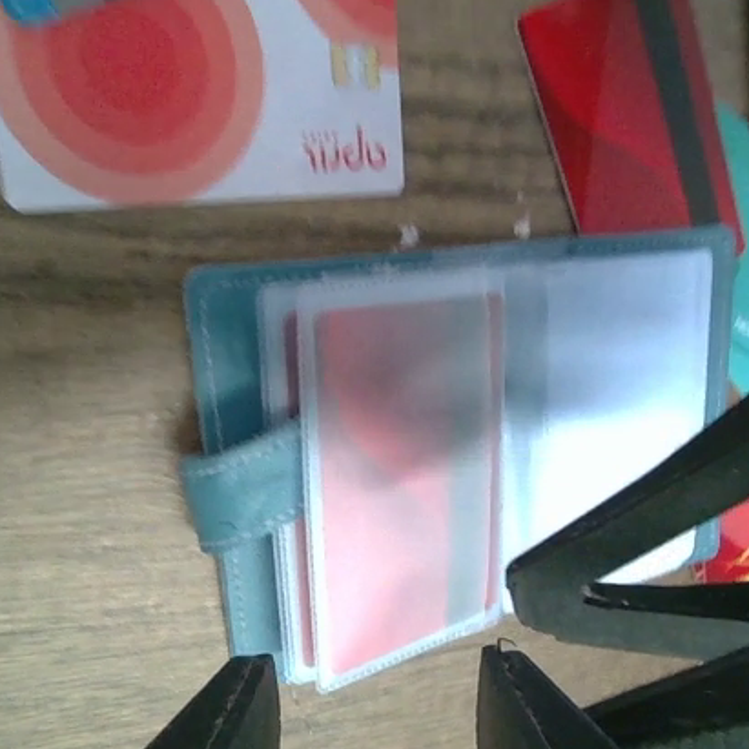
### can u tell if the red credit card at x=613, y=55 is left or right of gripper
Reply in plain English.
For alignment with the red credit card at x=613, y=55, the direction of travel is right.

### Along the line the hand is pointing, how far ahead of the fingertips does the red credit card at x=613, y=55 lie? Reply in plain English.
The fingertips would come level with the red credit card at x=613, y=55 after a forward move of 13.6 cm.

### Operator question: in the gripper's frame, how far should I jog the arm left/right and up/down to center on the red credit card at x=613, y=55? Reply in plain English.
In the tool frame, pointing the fingers straight at the red credit card at x=613, y=55 calls for a shift of 6.1 cm to the right and 8.3 cm up.

